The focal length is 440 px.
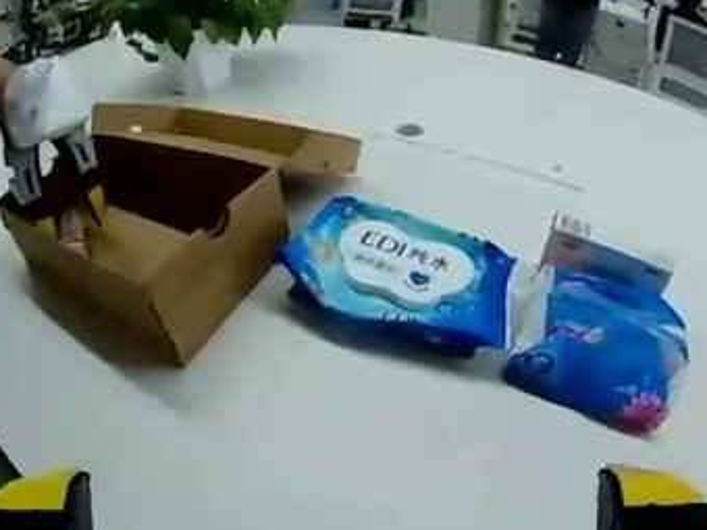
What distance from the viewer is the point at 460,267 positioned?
341 millimetres

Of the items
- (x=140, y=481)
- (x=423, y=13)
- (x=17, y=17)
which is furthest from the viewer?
(x=17, y=17)

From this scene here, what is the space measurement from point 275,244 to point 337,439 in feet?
0.605

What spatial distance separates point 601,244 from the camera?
12.46 inches

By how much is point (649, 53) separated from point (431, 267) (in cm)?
282.9

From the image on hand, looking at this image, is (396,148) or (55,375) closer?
(55,375)

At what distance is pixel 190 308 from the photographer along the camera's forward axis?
0.994 feet

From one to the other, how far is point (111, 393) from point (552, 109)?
2.509ft

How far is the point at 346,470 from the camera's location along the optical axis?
255 mm

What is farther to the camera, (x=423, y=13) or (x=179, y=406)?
(x=423, y=13)

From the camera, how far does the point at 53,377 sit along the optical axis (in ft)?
0.995

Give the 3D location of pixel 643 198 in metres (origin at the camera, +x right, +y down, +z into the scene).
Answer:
(0.381, -0.092, 0.481)

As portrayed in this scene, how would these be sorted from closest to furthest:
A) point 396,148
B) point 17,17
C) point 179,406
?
point 179,406
point 396,148
point 17,17

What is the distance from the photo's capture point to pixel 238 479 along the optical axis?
25.0cm

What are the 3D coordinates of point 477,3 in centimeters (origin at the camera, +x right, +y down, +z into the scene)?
(87.2, -184.8, 259.6)

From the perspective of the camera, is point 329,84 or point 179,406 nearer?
point 179,406

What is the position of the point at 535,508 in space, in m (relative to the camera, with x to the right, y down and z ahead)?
(0.116, 0.152, 0.228)

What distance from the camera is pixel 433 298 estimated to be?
0.319 metres

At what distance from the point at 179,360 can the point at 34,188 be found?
0.240 meters

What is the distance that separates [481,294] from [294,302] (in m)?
0.153

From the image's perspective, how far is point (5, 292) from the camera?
0.381 metres

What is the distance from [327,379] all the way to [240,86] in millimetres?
663

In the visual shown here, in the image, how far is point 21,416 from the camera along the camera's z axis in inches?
10.70
